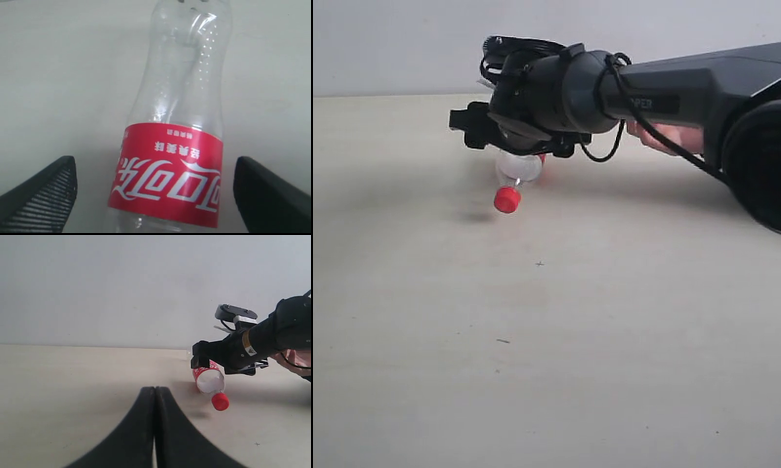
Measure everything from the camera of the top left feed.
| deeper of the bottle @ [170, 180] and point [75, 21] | Point [75, 21] |
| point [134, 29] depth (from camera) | 0.243 metres |
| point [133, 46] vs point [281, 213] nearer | Point [281, 213] |
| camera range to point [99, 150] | 0.196 metres |
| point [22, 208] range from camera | 0.073 metres |
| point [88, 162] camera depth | 0.193 metres |
